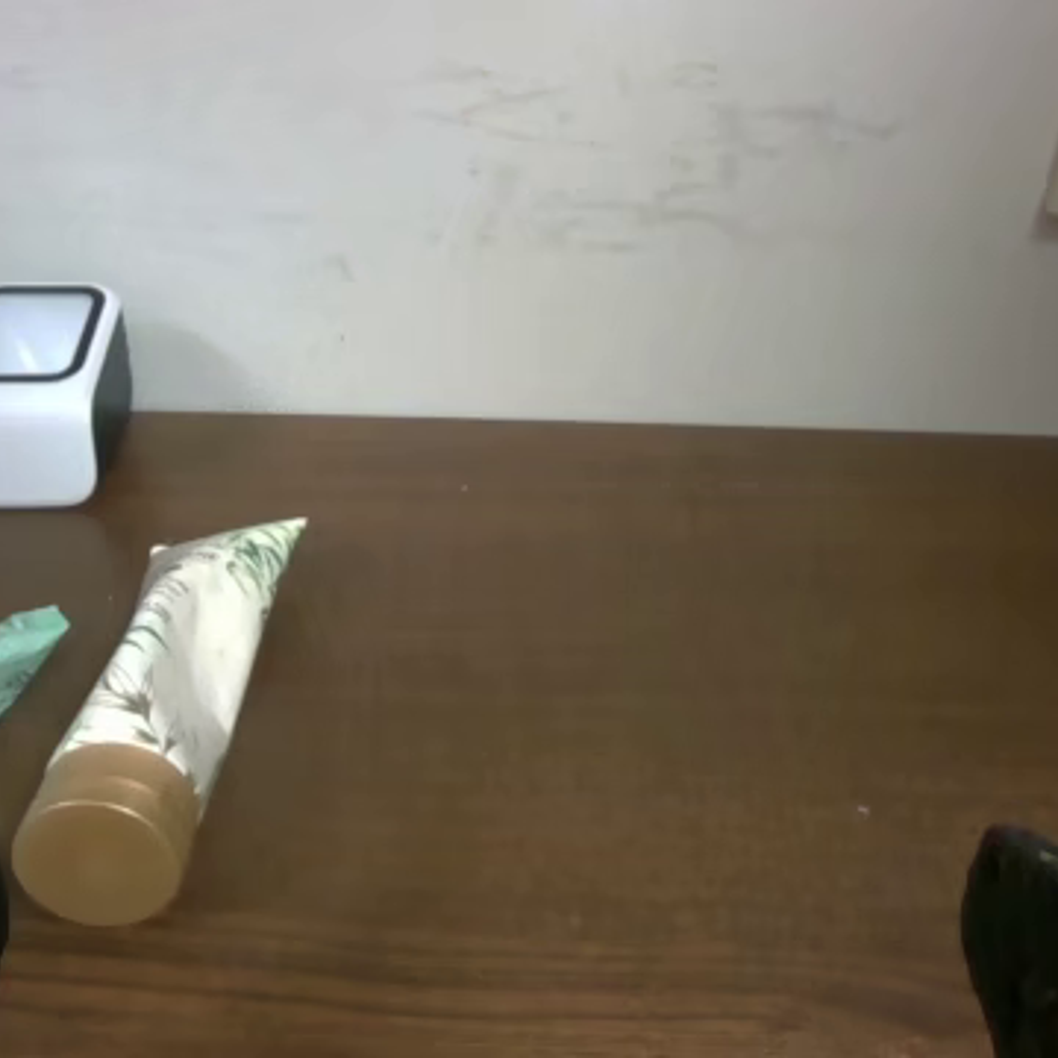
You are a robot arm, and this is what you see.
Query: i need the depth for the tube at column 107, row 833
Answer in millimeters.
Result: 269 millimeters
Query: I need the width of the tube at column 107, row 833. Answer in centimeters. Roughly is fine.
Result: 5 centimeters
